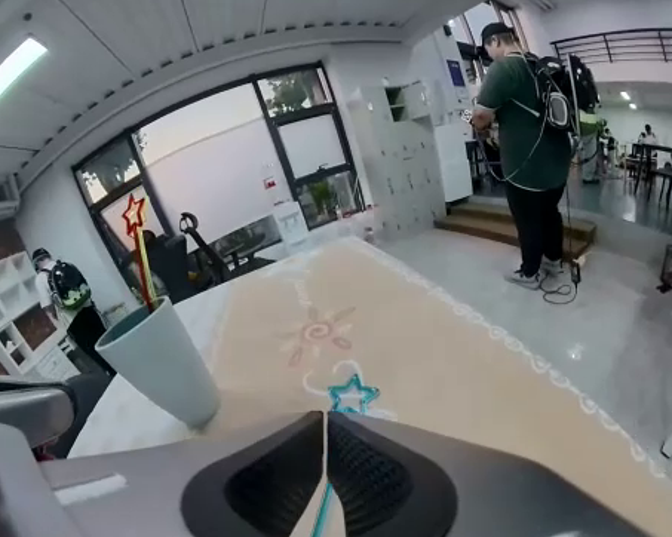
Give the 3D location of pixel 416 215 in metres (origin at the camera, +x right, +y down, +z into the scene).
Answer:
(1.017, -0.684, 2.796)

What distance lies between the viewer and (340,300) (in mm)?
328

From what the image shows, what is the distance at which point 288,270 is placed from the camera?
52.7cm

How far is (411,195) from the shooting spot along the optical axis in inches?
106.72

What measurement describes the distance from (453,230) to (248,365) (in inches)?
114.17

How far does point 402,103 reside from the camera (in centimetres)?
243.8

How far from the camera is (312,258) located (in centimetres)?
54.9

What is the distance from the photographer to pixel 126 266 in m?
2.44

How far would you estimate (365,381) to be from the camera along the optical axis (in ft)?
0.60

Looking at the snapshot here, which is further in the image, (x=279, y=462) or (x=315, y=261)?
(x=315, y=261)

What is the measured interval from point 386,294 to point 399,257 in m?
2.17

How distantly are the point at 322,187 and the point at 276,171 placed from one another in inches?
38.24

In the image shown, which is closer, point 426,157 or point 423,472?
point 423,472

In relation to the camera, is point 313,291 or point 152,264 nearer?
point 313,291

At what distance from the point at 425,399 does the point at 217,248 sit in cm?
316.2

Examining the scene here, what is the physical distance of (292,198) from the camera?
303.9cm

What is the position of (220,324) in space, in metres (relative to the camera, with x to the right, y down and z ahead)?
(-0.215, 0.100, 0.378)
